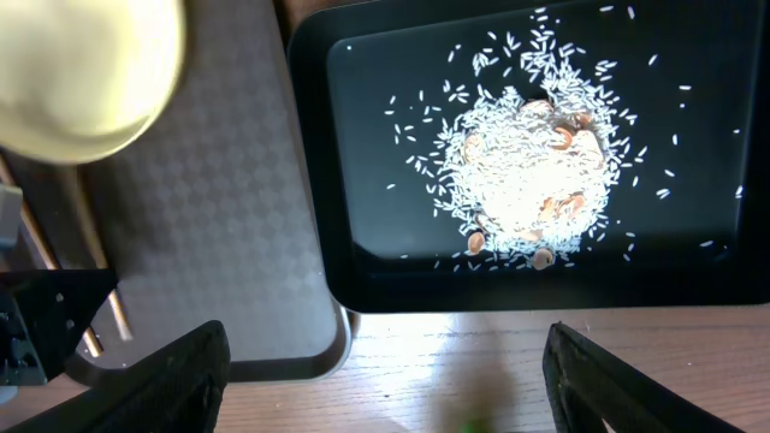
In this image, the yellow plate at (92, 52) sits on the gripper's left.
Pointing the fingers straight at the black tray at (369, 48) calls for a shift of one centimetre left and six centimetres up.
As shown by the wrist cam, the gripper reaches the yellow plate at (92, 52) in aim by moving up.
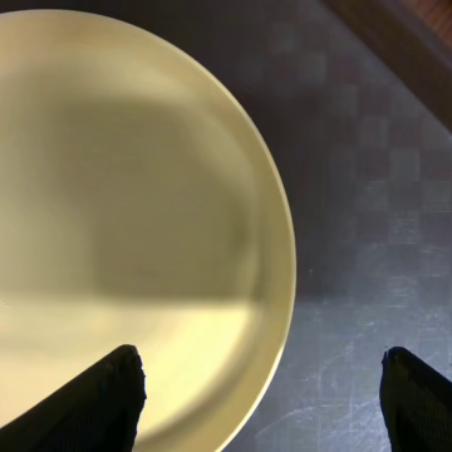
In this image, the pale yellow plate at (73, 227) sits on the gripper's left.
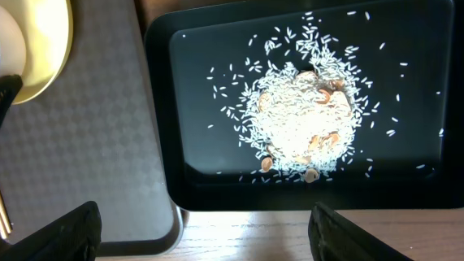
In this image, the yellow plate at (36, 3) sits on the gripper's left.
